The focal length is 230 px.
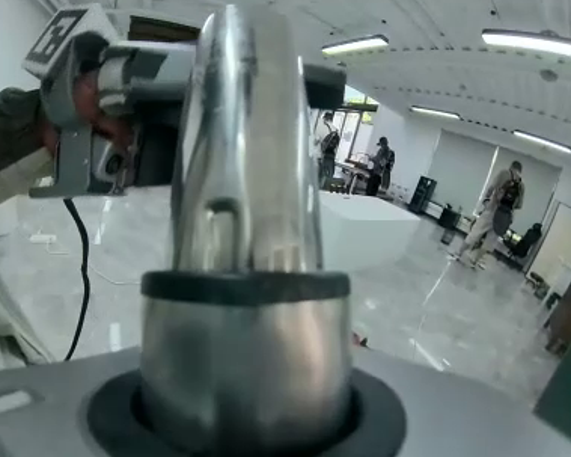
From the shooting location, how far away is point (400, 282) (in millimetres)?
2316

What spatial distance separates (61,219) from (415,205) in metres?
7.818

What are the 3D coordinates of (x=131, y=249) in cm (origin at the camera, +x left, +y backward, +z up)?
(120.9, -155.0, -17.8)

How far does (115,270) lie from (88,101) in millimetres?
1613

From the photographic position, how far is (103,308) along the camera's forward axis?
39.38 inches

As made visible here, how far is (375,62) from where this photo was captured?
148.01 inches

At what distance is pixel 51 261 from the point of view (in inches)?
43.09

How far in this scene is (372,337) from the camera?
148.0 centimetres

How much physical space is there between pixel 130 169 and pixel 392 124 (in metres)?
8.197

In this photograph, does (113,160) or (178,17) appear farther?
(178,17)

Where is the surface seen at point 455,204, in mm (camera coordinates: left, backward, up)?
(-4783, -5742, 631)

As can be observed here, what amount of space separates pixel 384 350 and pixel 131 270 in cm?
180.6

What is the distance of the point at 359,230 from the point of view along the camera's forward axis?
79.02 inches

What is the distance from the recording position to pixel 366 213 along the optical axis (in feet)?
7.250

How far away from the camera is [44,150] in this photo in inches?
4.11

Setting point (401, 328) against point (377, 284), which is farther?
point (377, 284)

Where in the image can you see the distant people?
[505, 205]

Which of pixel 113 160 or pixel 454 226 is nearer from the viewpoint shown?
pixel 113 160
